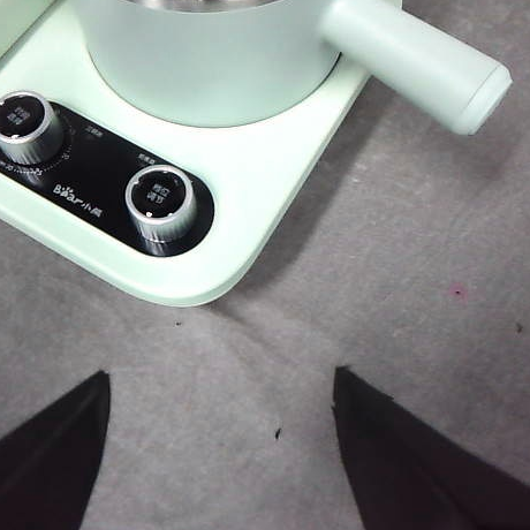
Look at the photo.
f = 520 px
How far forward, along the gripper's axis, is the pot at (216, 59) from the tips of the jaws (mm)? 150 millimeters in the pointing direction.
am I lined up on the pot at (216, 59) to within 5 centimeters No
